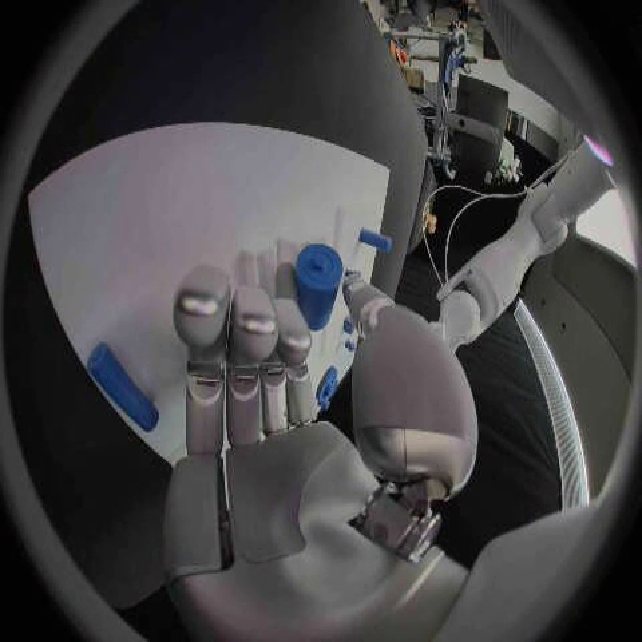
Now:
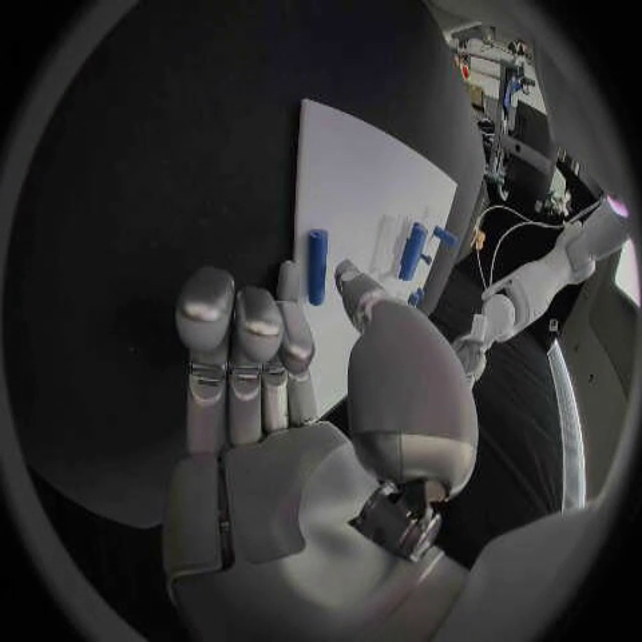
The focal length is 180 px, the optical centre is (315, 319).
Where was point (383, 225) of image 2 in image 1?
[245, 268]
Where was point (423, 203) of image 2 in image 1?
[330, 206]
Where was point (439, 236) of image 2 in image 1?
[368, 242]
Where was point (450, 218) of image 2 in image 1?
[387, 210]
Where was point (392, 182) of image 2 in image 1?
[243, 196]
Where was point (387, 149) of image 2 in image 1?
[212, 148]
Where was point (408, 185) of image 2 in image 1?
[287, 187]
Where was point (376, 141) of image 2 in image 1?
[179, 146]
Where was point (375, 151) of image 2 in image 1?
[181, 165]
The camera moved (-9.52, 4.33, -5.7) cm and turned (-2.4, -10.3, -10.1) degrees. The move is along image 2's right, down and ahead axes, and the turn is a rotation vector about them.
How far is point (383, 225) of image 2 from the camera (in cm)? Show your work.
Match in image 1: (245, 268)
Lens distortion: too large to triangulate
Depth ≈ 18.0 cm
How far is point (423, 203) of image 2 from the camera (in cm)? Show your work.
Match in image 1: (330, 206)
Lens distortion: too large to triangulate
Depth ≈ 21.2 cm
